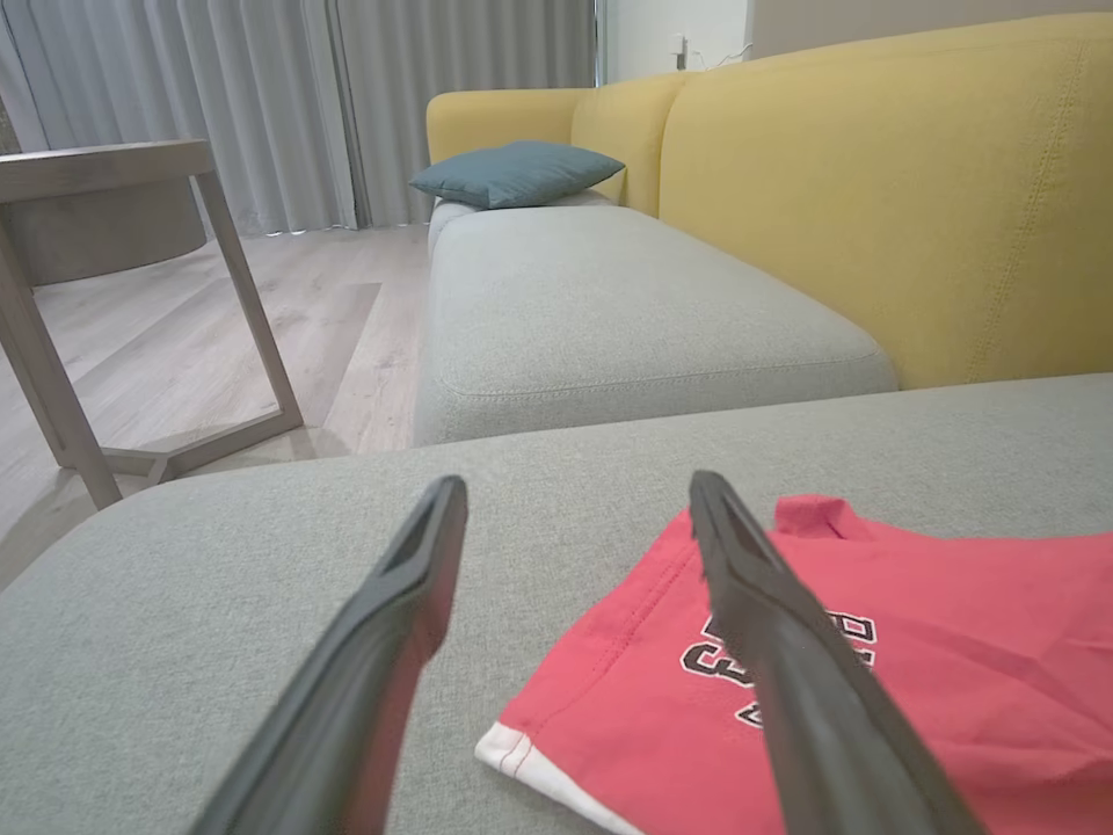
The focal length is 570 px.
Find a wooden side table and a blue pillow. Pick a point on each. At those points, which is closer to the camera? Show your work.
Wooden side table: pixel (42, 209), depth ≈ 68.3 cm
Blue pillow: pixel (516, 173), depth ≈ 156.6 cm
Comparison: 68.3 < 156.6
Closer to the camera: wooden side table
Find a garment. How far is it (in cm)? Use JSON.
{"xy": [994, 651], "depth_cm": 17.7}
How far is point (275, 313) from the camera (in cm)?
193.8
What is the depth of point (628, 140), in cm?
169.4
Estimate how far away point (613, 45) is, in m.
2.838
